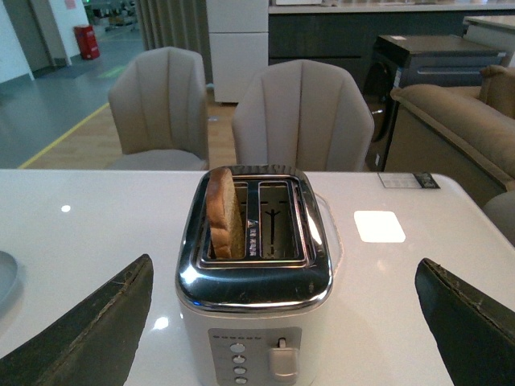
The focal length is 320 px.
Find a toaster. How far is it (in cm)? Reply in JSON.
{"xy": [253, 309], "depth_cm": 27.1}
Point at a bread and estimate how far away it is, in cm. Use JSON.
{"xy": [222, 207], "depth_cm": 33.5}
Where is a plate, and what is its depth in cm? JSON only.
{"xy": [8, 263], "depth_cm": 56.0}
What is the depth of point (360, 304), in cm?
49.4
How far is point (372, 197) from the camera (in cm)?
74.1
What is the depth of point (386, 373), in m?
0.405
